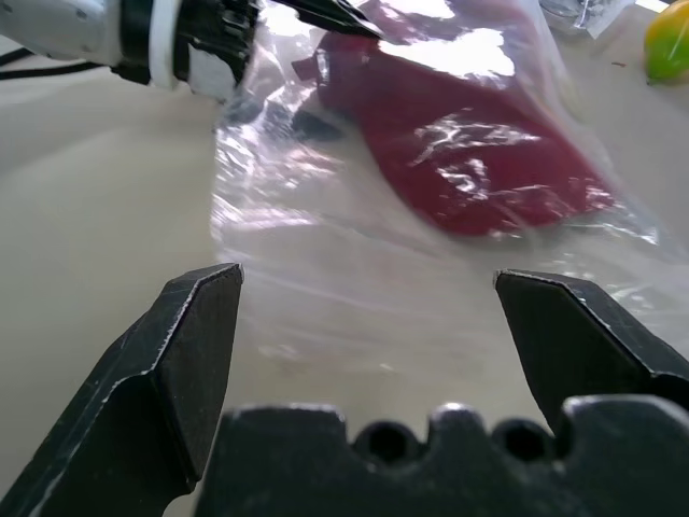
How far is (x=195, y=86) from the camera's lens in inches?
10.09

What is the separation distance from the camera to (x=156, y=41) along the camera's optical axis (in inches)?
9.23

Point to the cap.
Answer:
(474, 139)

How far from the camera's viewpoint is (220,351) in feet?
0.268

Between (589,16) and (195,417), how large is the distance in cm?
58.8

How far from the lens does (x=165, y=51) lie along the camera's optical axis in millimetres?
238

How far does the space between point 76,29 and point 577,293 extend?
27.1 cm

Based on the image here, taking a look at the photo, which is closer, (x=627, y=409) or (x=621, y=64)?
(x=627, y=409)

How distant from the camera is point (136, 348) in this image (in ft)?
0.199

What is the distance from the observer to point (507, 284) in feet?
0.320

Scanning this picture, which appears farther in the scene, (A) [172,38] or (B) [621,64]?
(B) [621,64]

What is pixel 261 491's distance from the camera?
0.149ft

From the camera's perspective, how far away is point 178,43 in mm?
238

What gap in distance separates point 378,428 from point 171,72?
25.5 cm

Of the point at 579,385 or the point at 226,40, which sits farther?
the point at 226,40

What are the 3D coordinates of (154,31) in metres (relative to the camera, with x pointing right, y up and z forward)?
(-0.103, 0.125, 0.232)

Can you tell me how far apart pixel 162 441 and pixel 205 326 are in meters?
0.019

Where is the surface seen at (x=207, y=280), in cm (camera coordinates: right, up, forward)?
(-2.5, -0.4, 7.9)
